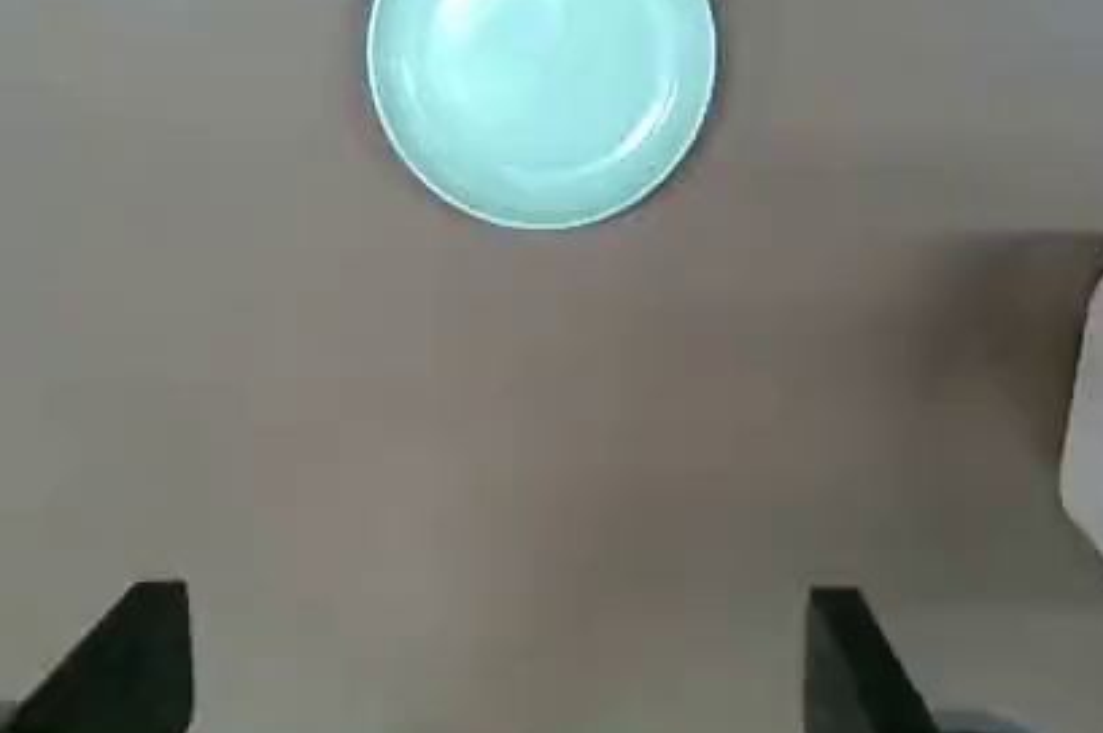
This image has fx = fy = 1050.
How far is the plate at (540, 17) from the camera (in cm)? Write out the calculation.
Actual size ~ 20.0 cm
Opposite edges: (368, 52), (716, 52)
Size in the image = 716 - 368 = 348 px
Depth = focal length * actual size / size in the image = 1050 * 20.0 / 348 = 60.3 cm
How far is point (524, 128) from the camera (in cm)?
62.4
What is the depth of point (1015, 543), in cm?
69.0
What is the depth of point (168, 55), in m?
0.625
